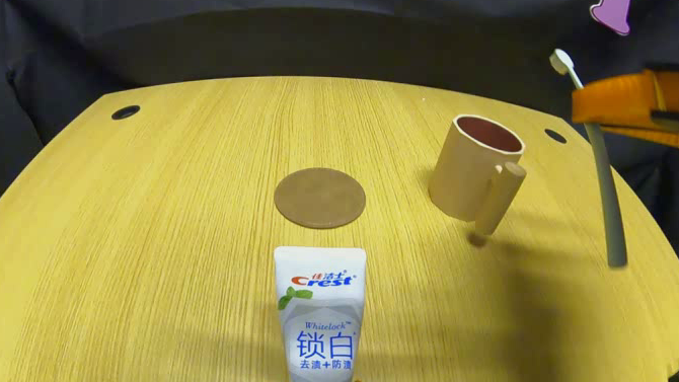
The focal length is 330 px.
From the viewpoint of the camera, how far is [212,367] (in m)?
0.185

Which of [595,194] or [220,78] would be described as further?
[220,78]

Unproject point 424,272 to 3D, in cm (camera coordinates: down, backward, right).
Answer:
(8.0, -27.4, 7.7)

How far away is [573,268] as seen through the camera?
0.300 metres

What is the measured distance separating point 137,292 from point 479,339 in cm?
29.6

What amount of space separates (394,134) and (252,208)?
0.248 meters

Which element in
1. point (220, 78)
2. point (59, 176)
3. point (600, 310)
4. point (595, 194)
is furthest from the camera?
point (220, 78)

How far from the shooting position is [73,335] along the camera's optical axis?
0.581ft

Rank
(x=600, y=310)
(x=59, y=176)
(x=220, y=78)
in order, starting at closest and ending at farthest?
(x=600, y=310)
(x=59, y=176)
(x=220, y=78)

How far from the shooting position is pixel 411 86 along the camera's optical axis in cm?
63.1

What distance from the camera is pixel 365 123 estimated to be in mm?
477

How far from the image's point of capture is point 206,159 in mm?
371

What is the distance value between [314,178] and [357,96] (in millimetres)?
268

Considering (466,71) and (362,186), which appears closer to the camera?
(362,186)

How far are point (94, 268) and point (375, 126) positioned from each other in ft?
1.351

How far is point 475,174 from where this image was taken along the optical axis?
300 mm

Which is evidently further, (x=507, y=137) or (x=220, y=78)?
(x=220, y=78)

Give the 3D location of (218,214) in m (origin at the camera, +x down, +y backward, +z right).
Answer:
(0.022, -0.302, -0.118)

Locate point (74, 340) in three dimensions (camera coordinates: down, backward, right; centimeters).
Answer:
(12.3, -17.4, -22.3)

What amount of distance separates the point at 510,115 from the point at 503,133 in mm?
373

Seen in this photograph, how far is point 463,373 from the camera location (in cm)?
19.9

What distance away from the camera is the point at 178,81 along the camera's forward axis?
1.828ft

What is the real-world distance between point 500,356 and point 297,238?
0.708ft
